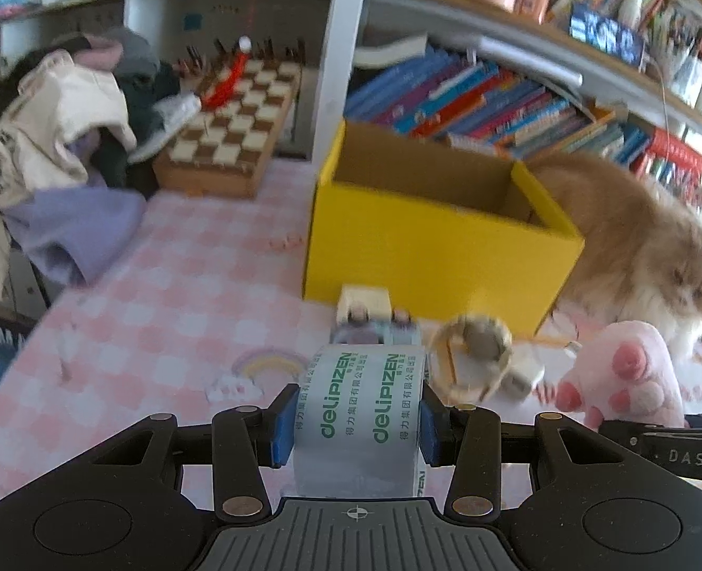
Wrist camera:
[INFO] camera-to-white charger plug at x=524, y=375 distance: 29.6cm
[INFO] further back: the cream block at x=364, y=302 or the pink plush paw at x=627, y=381: The cream block
[INFO] the point at x=484, y=187 observed depth: 49.1cm
[INFO] d(the chessboard at x=232, y=133, the point at x=369, y=474): 49.1cm
[INFO] closer: the long-haired ginger cat at x=658, y=254 or the open yellow cardboard box at x=442, y=244: The open yellow cardboard box
[INFO] nearer the camera, the chessboard at x=232, y=133 or the beige watch at x=479, y=349: The beige watch
[INFO] est. distance the pink checked tablecloth at x=158, y=302 to the cream block at x=364, y=302: 18.6cm
[INFO] distance from camera to the pink checked tablecloth at x=158, y=302: 32.6cm
